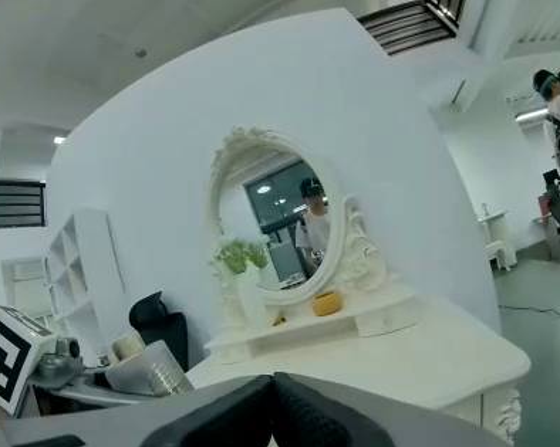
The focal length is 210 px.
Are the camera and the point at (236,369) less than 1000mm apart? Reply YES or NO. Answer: YES
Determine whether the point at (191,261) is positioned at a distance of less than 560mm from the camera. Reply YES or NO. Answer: NO
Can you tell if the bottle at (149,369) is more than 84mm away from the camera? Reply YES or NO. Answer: YES
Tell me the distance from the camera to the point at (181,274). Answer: Along the camera's viewing axis, the point at (181,274) is 1022mm out.
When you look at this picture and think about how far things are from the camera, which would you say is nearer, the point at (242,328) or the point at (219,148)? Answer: Depth-wise, of the point at (242,328) and the point at (219,148), the nearer is the point at (242,328).
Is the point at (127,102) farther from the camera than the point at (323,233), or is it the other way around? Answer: Of the point at (127,102) and the point at (323,233), the one with the larger depth is the point at (127,102).
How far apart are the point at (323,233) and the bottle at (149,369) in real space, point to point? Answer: Measured point to point, the point at (323,233) and the bottle at (149,369) are 678mm apart.
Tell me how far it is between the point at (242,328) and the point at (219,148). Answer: The point at (219,148) lies at a distance from the point at (242,328) of about 716mm.
